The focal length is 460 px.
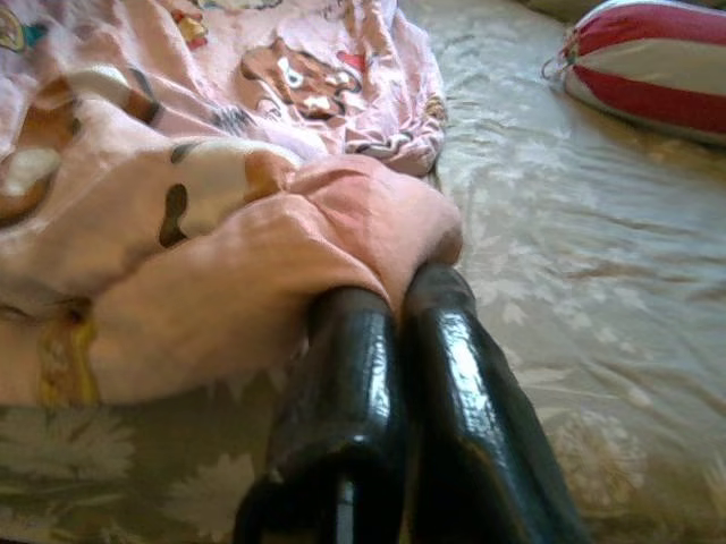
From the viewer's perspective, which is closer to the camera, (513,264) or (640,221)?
(513,264)

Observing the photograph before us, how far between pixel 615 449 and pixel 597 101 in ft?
2.411

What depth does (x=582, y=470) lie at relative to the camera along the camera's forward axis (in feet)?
1.320

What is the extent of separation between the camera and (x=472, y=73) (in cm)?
93.4

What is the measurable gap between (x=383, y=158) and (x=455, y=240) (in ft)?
1.663

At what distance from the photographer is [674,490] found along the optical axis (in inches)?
16.08

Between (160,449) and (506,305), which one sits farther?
(506,305)

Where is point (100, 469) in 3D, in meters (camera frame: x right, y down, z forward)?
(-0.206, 0.163, 0.364)

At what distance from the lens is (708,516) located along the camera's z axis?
1.344ft

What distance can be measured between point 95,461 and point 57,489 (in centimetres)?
5.7

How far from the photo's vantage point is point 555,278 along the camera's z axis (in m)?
0.554

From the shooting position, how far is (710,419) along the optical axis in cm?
44.8

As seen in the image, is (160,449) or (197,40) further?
(197,40)

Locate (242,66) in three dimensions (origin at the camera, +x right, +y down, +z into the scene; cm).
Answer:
(-18.0, -31.5, 70.9)

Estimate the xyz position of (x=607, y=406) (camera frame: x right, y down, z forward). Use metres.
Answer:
(0.245, 0.136, 0.439)

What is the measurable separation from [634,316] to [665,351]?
0.050 metres

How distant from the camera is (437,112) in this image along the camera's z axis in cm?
73.4

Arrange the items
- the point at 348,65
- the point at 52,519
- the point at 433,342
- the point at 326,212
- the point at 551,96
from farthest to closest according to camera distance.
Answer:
1. the point at 551,96
2. the point at 348,65
3. the point at 52,519
4. the point at 326,212
5. the point at 433,342

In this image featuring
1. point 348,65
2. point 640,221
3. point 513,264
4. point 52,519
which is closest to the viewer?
point 52,519

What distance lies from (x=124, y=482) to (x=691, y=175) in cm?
98.5

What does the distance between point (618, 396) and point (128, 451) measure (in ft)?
1.487

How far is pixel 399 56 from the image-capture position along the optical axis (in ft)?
2.759

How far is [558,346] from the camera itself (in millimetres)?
478
